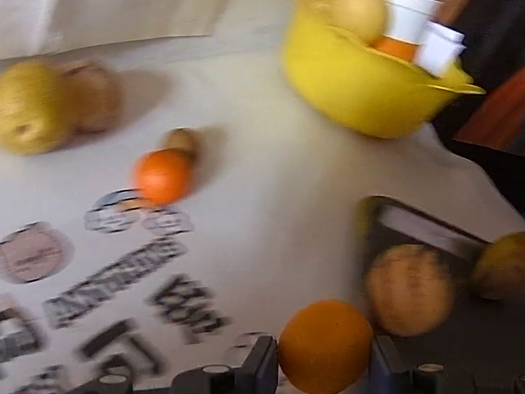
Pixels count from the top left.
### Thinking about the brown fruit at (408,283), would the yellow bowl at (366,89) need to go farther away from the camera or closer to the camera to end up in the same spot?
Closer

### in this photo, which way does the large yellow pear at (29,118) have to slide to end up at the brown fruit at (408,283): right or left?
Right

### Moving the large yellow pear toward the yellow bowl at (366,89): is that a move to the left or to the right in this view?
Right

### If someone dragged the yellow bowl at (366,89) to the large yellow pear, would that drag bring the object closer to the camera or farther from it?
Closer

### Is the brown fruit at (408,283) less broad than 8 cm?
Yes

